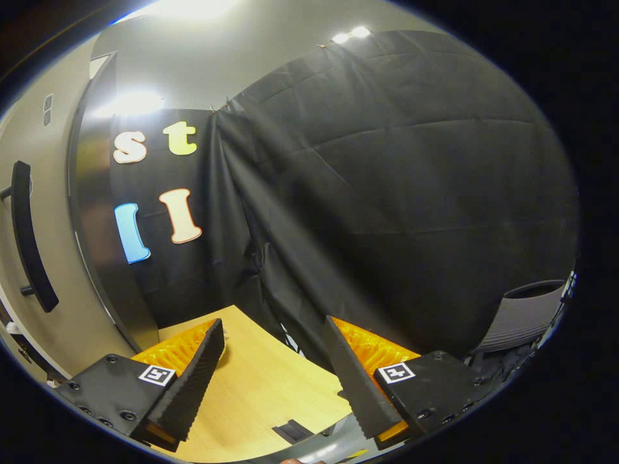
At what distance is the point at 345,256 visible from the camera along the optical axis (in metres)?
0.726

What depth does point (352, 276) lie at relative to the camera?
0.722m

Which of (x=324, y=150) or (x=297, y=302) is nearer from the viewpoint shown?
(x=324, y=150)

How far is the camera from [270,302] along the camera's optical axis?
1.012m

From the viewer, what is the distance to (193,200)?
0.974 m

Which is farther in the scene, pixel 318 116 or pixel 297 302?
pixel 297 302

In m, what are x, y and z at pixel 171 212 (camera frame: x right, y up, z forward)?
(-0.675, 0.114, 0.851)

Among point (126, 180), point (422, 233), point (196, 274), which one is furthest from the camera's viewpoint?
point (196, 274)

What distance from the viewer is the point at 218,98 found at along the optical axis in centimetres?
115.1

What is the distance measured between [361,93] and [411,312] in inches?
33.50

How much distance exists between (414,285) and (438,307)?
125mm

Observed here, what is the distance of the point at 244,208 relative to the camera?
108.1cm

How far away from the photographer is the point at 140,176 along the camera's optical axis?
70.9 centimetres

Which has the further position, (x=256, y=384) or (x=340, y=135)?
(x=340, y=135)

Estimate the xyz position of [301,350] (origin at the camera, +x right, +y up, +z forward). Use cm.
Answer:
(-1.3, -69.6, 91.2)

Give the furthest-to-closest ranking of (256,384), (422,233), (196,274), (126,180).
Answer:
(196,274) > (126,180) > (422,233) > (256,384)

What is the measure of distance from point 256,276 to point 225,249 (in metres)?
0.239

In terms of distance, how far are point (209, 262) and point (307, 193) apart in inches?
27.05

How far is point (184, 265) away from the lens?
0.879 m

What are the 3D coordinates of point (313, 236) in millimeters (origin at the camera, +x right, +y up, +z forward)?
(15, -22, 812)

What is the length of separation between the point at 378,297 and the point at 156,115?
153.8 centimetres

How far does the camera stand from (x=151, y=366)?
5.3cm

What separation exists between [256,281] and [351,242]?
623 mm
